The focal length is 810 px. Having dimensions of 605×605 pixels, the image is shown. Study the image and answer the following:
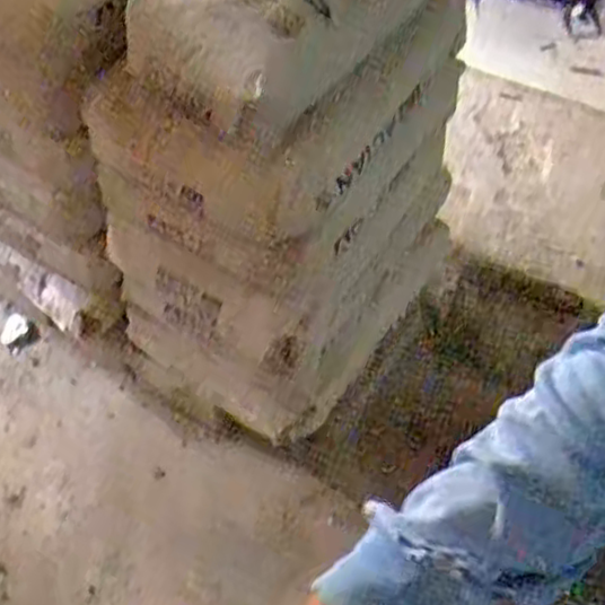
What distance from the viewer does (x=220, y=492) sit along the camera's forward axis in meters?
1.45

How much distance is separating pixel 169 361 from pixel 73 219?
1.004 feet

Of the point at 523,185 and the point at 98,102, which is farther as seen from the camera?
the point at 523,185

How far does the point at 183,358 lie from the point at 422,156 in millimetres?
567

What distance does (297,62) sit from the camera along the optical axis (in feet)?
3.55

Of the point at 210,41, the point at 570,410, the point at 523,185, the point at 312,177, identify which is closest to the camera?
the point at 570,410

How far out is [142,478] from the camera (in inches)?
57.46

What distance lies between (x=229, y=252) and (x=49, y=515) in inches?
23.29

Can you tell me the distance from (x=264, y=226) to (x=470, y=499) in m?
0.86

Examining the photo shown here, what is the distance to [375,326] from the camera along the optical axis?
149.0cm

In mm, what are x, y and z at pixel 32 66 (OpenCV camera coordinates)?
(-397, -347, 1160)

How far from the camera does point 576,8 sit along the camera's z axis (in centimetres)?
202.1

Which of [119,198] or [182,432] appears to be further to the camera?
[182,432]

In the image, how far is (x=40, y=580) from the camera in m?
1.37

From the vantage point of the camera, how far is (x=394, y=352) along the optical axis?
1.52 metres

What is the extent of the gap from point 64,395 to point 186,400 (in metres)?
0.27

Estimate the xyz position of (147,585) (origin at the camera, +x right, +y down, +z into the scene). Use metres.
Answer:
(-0.259, 0.469, 1.376)

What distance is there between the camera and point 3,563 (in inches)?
54.39

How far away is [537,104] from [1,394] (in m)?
1.37

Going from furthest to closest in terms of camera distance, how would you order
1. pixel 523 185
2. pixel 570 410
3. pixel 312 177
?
1. pixel 523 185
2. pixel 312 177
3. pixel 570 410

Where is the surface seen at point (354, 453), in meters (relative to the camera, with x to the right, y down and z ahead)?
(0.094, 0.270, 1.494)

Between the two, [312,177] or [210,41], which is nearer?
[210,41]

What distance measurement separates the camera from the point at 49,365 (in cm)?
161.1
